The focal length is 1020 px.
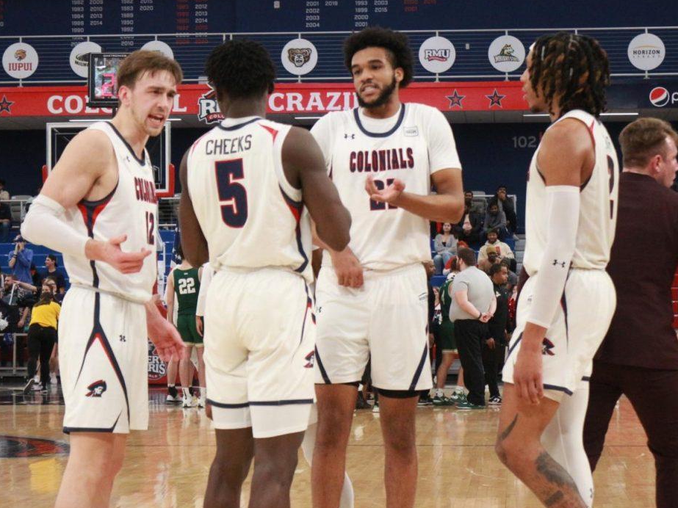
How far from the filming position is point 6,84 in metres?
25.4

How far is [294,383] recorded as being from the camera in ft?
11.4

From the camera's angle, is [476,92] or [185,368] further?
[476,92]

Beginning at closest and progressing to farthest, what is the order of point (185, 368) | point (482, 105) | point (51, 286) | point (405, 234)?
point (405, 234) < point (185, 368) < point (51, 286) < point (482, 105)

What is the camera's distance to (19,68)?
24.9 meters

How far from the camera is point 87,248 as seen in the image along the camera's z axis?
349 cm

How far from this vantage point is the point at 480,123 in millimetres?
25342

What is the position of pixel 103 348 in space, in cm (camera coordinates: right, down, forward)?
(-84, 34, 363)

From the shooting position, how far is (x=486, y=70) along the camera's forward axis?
81.4 ft

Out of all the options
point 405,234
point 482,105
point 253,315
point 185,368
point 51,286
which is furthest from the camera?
point 482,105

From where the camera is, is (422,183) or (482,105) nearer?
(422,183)

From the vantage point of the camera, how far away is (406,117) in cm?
437

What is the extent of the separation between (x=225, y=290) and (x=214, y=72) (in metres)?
0.77

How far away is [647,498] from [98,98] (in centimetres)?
1136

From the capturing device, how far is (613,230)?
146 inches

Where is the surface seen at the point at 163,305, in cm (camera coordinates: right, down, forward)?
(-265, 78, 1539)

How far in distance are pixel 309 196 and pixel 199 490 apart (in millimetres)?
3444

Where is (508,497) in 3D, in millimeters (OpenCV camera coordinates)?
(1026, 1473, 6162)

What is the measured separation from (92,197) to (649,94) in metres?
19.7

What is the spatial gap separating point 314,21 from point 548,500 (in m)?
23.6

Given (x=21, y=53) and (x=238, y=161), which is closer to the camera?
(x=238, y=161)

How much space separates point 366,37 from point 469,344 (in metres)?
7.79

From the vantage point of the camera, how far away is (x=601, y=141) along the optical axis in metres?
3.59
